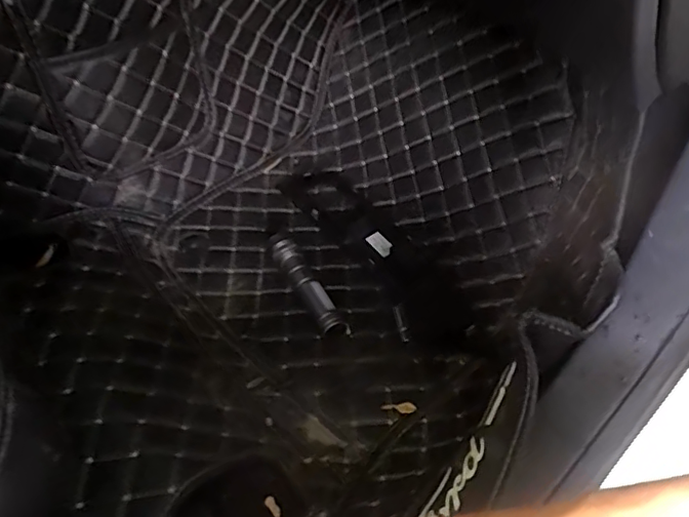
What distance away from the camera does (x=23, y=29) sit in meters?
0.504

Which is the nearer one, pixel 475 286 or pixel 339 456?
pixel 339 456

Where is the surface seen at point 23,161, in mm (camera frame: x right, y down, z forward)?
(-323, -98, 602)

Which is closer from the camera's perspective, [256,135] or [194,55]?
[194,55]

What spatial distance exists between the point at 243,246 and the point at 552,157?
0.401 meters

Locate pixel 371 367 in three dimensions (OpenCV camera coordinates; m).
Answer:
(0.029, 0.116, 0.608)

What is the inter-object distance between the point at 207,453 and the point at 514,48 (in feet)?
1.938

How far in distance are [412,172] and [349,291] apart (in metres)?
0.203

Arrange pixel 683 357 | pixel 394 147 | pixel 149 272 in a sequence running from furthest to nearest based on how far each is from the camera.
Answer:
pixel 394 147 → pixel 149 272 → pixel 683 357

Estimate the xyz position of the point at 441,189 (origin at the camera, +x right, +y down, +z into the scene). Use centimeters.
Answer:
(13.0, -9.3, 75.7)

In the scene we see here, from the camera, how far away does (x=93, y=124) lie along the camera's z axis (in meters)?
0.621

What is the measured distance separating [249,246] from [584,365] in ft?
1.420

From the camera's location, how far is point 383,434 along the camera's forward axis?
556mm

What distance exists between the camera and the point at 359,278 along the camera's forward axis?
2.320 feet

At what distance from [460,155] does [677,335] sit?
0.376 m

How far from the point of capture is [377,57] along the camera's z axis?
0.846m

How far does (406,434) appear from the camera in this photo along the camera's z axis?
0.554 meters

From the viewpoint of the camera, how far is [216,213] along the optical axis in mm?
780

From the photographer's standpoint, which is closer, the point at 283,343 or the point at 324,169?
the point at 283,343

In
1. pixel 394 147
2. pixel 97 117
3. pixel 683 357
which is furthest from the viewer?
pixel 394 147

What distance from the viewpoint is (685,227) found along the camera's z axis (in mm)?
402

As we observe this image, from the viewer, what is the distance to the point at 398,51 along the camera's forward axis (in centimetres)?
82.8

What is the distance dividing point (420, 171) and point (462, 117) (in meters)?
0.091
